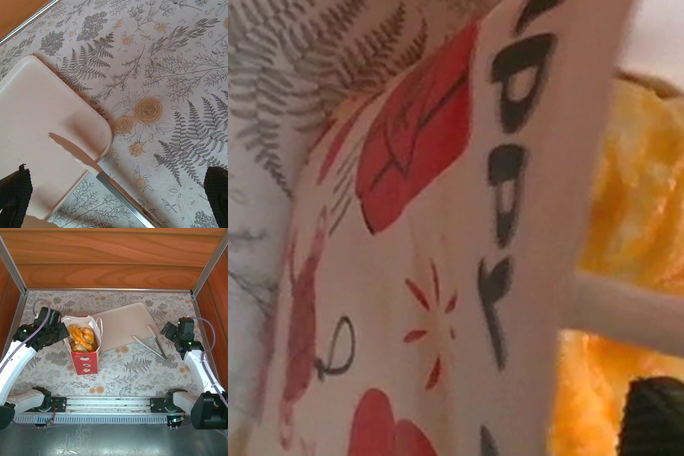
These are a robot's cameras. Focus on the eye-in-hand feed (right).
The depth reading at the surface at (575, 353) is 17 centimeters.
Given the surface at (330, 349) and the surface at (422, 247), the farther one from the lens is the surface at (330, 349).
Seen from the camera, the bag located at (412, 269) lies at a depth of 14 centimeters.
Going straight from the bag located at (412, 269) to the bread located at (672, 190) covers 5 centimeters.
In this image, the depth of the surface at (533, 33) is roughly 10 centimeters.
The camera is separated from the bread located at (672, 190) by 15 centimeters.
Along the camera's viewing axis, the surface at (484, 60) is 11 centimeters out.
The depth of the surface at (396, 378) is 15 centimeters.
